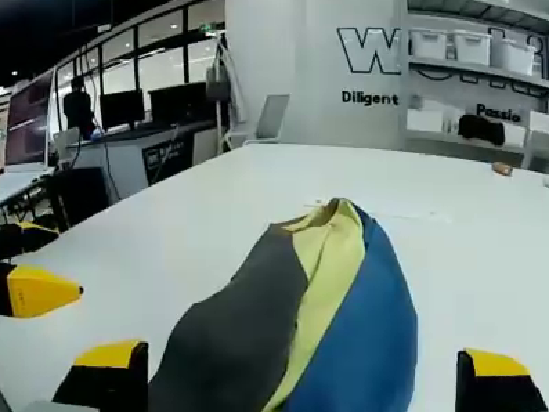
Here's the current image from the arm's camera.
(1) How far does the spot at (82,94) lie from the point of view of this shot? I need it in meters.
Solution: The spot at (82,94) sits 3.033 m from the camera.
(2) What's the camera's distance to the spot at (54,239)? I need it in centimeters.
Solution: The depth of the spot at (54,239) is 49.4 cm.
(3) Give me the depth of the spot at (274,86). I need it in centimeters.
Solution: The distance between the lens and the spot at (274,86) is 256.2 cm.
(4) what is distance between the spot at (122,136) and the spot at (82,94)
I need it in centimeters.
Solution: In the real scene, the spot at (122,136) and the spot at (82,94) are separated by 169.0 cm, point to point.
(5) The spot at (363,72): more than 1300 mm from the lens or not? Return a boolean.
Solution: True
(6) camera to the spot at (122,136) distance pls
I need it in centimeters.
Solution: Along the camera's viewing axis, the spot at (122,136) is 224.2 cm out.
